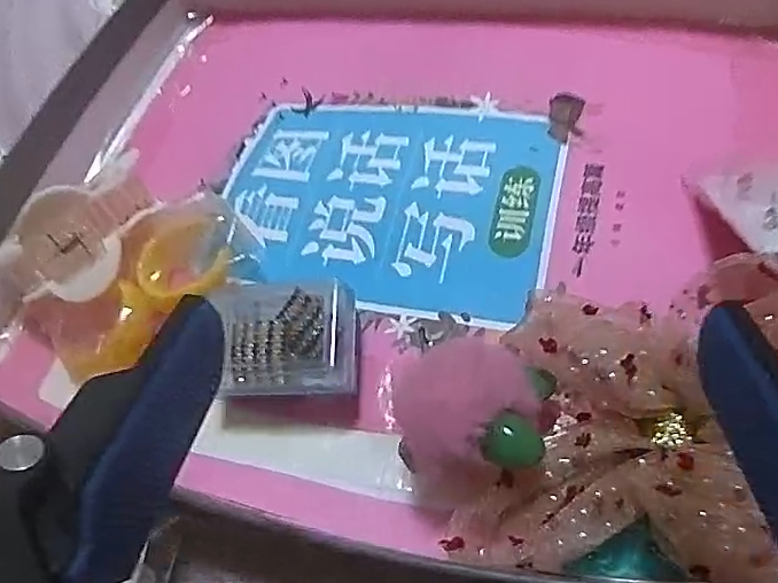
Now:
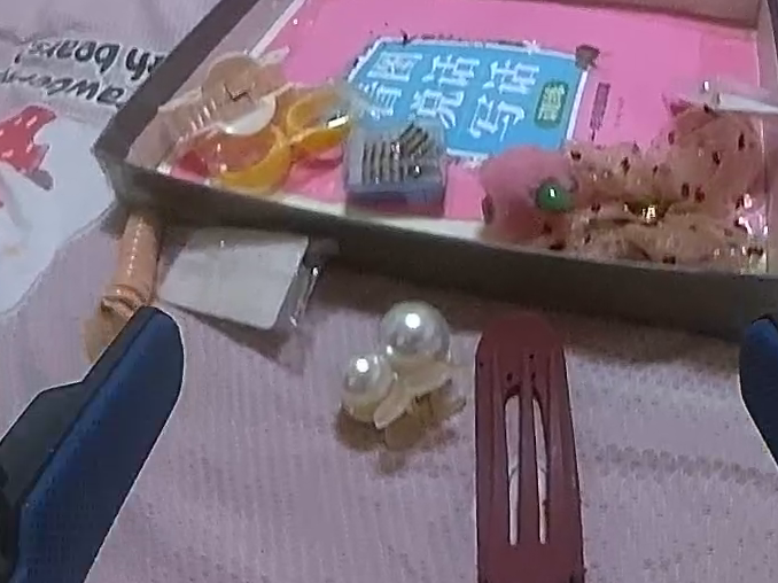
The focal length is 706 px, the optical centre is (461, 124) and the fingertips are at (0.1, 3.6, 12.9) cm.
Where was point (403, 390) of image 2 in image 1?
out of view
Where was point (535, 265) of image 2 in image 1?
[479, 577]
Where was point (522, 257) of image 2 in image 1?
[461, 574]
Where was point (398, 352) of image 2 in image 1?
out of view
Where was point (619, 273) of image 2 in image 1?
out of view
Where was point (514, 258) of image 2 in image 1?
[449, 574]
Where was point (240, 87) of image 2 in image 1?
[69, 234]
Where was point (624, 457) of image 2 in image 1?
out of view
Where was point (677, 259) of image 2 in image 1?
[710, 567]
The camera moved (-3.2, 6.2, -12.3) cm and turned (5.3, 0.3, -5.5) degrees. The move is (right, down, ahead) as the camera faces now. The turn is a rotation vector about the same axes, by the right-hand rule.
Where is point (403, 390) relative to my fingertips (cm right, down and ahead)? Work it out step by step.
Same point in image 1: out of view, so can't triangulate
Depth by eye ≈ 21.5 cm
Right of the camera ≈ -1.9 cm
Down from the camera ≈ 8.5 cm
Offset = (right, down, depth) - fingertips = (-1.9, 8.5, 21.5) - (0.1, 3.6, 12.9) = (-2.0, 4.9, 8.6) cm
Between the fingers? no
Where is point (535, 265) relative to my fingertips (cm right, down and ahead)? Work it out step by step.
Same point in image 1: (479, 577)
Lens distortion: too large to triangulate
Depth by eye ≈ 24.5 cm
Right of the camera = (x - centre x) · depth / focal length = (535 - 461) · 24.5 / 706 = 2.6 cm
Down from the camera = (y - centre y) · depth / focal length = (265 - 124) · 24.5 / 706 = 4.9 cm
Offset = (right, down, depth) - fingertips = (2.6, 4.9, 24.5) - (0.1, 3.6, 12.9) = (2.5, 1.3, 11.6) cm
Between the fingers? no
